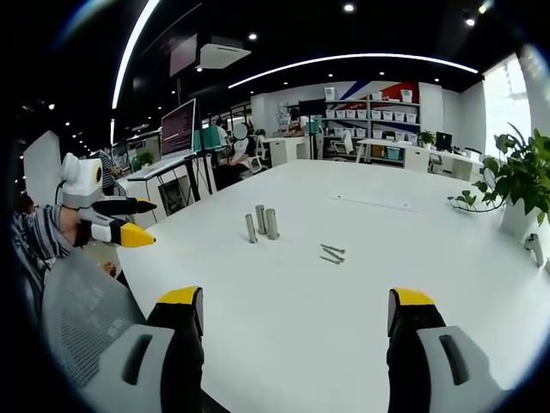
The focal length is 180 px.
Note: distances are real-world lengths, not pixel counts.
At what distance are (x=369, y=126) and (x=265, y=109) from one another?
3.48 m

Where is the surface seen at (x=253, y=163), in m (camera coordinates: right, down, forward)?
(-0.516, -0.723, 2.703)

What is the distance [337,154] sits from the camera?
14.320 ft

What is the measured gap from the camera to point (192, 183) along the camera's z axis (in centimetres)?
87.6

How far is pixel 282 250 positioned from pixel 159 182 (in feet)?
6.36

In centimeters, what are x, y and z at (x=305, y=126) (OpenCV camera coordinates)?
(44.0, -195.1, 394.8)

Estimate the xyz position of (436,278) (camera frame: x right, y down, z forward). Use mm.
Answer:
(261, 119, 221)

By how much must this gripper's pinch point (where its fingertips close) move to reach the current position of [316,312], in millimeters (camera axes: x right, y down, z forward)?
(37, 77, 92)

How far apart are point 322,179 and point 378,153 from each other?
14.469 ft

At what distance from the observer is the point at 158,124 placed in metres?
4.35

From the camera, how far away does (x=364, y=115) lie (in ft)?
13.99

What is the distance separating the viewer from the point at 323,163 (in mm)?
1072

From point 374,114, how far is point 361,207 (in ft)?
16.32

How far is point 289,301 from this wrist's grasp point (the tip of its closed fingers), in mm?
133

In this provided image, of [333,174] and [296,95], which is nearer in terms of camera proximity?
[333,174]

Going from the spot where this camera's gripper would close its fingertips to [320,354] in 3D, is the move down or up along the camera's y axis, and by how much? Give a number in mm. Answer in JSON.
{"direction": "down", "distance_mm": 105}

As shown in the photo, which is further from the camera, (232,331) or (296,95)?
(296,95)

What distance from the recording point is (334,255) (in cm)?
32.5

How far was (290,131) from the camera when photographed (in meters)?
4.38

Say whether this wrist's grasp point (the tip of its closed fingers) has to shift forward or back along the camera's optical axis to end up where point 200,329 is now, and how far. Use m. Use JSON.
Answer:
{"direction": "back", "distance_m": 0.018}

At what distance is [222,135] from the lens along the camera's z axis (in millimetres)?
1893

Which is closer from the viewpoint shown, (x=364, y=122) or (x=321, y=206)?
(x=321, y=206)

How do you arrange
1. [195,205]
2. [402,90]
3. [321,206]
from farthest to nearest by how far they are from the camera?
1. [402,90]
2. [195,205]
3. [321,206]

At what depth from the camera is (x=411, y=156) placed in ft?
7.23

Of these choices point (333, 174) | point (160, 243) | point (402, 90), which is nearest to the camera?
point (160, 243)

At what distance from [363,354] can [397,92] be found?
588.6cm

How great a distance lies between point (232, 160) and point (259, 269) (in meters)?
2.37
